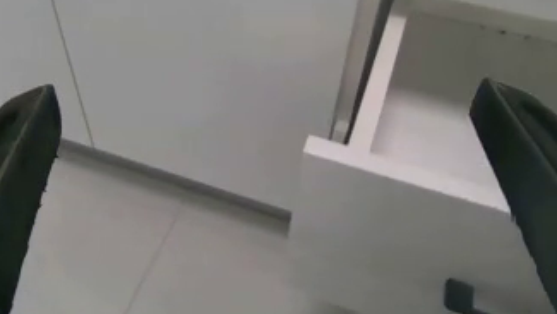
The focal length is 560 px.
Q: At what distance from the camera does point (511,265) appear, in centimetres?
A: I'd say 43.6 centimetres.
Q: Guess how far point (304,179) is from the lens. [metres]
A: 0.442 metres.
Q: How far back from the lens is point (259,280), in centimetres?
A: Looks like 87.7 centimetres.
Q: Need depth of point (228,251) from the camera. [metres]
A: It's roughly 0.900 metres from the lens.
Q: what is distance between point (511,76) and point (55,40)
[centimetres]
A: About 59.1 centimetres apart.
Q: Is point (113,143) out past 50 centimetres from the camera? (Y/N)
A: Y
